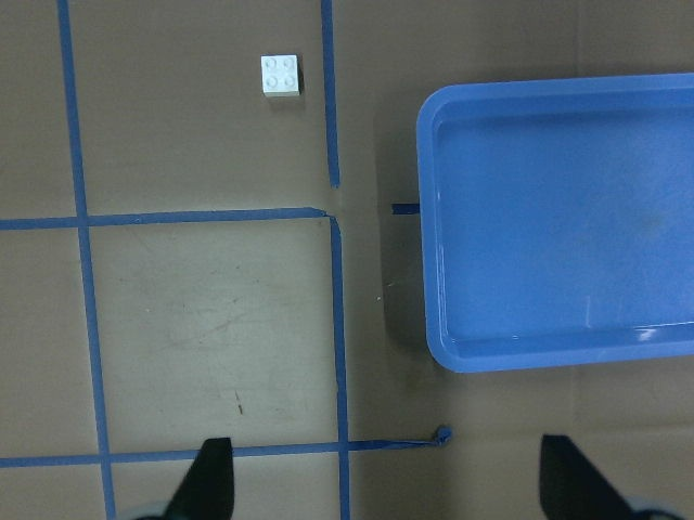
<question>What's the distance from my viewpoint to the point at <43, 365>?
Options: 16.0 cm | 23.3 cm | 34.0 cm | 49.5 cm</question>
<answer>49.5 cm</answer>
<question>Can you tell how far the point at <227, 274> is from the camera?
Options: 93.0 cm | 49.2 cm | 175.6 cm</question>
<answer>49.2 cm</answer>
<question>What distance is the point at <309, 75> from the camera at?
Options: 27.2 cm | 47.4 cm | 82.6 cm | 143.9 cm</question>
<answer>47.4 cm</answer>
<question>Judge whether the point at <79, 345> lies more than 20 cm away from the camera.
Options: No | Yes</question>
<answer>Yes</answer>
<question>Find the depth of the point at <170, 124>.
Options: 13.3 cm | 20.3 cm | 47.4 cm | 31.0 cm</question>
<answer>47.4 cm</answer>
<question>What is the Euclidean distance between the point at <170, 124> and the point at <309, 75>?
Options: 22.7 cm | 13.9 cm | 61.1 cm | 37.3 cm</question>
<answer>13.9 cm</answer>
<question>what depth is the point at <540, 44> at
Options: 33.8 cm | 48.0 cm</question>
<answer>48.0 cm</answer>
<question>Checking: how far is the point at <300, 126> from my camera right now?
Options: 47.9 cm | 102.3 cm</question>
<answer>47.9 cm</answer>
